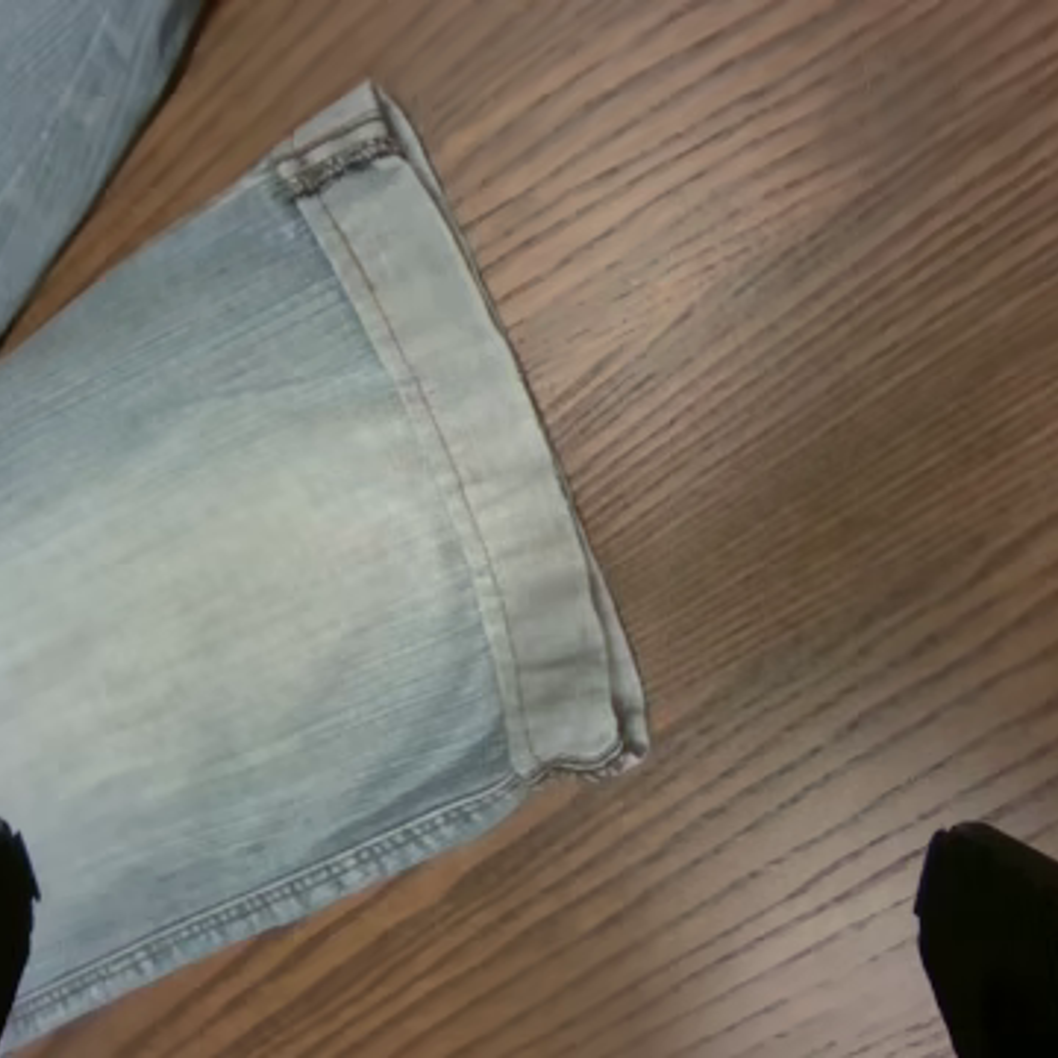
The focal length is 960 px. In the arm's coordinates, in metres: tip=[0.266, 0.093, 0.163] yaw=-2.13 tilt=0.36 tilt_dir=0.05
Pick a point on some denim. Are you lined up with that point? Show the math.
Denim: pixel (151, 598)
Spot straight below the gripper: (612, 567)
Error right in the picture ~ -0.144 m
Error up in the picture ~ -0.016 m
Picture right, in the arm's axes = (cos(yaw), sin(yaw)) = (cos(-2.13), sin(-2.13)) = (-0.531, -0.848)
Picture up, in the arm's axes = (-sin(yaw), cos(yaw)) = (0.848, -0.531)
Move = error right * picture right + error up * picture up = -0.144 * (-0.531, -0.848) + (-0.016) * (0.848, -0.531) = (0.063, 0.131) m
Goal = tip + move = (0.266, 0.093) + (0.063, 0.131) = (0.329, 0.224) m
Distance to move = sqrt(0.063**2 + 0.131**2) = 0.145 m
Lined up (within 0.02 m)? 0.145 >= 0.02, so no
